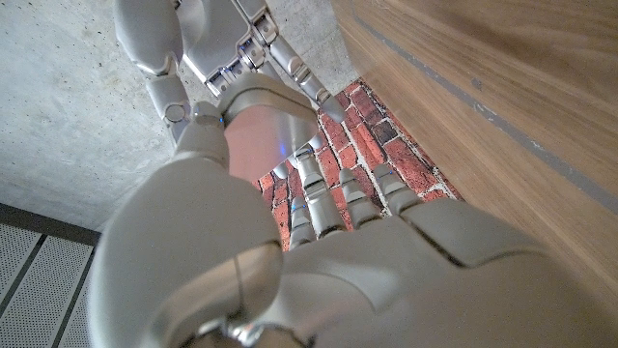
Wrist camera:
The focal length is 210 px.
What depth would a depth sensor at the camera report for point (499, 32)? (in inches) 7.8 inches
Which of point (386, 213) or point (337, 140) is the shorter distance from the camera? Point (386, 213)
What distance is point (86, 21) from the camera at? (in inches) 23.4 inches
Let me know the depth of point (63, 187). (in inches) 35.9 inches
